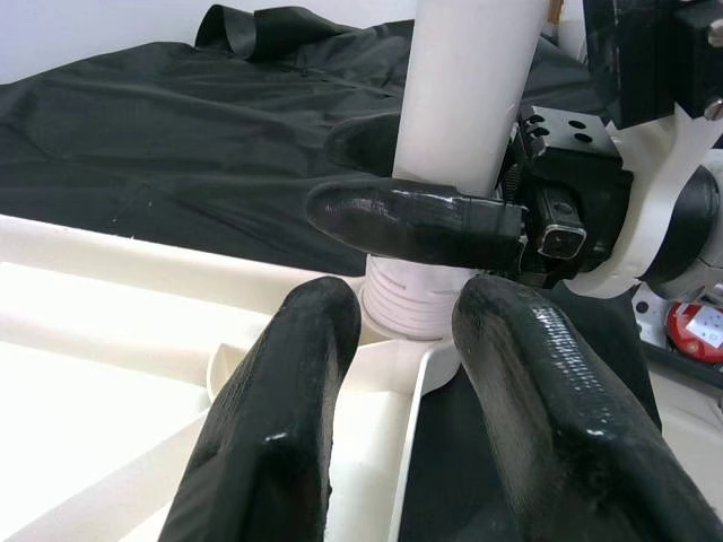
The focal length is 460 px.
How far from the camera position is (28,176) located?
0.305 metres

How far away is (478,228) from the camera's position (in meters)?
0.143

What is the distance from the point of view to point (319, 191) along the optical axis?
161 millimetres

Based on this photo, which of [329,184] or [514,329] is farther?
[329,184]

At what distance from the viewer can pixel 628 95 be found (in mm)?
128

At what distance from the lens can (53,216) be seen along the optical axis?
276 millimetres

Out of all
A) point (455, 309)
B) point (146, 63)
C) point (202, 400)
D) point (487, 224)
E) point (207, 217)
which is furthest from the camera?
point (146, 63)

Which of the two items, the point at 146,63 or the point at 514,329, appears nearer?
the point at 514,329

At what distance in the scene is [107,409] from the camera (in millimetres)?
193

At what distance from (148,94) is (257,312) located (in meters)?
0.325

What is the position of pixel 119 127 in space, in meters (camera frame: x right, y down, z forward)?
(-0.205, -0.118, 0.372)

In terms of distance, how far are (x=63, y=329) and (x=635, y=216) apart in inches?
9.27

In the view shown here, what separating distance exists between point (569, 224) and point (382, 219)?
5.8cm

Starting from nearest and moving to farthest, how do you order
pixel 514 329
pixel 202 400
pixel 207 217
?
1. pixel 514 329
2. pixel 202 400
3. pixel 207 217

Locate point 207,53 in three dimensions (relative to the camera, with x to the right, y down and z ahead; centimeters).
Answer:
(-20.1, -27.3, 57.0)

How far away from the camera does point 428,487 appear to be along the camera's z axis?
0.557ft

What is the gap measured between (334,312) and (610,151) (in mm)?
112

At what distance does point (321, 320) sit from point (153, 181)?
11.26 inches

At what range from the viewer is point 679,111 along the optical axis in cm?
12.4

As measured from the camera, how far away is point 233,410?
2.39 inches

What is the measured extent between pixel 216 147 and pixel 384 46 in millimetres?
348

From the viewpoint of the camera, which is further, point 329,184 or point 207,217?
point 207,217

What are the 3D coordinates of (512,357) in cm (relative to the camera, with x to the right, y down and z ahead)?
(2.2, 1.3, 6.9)
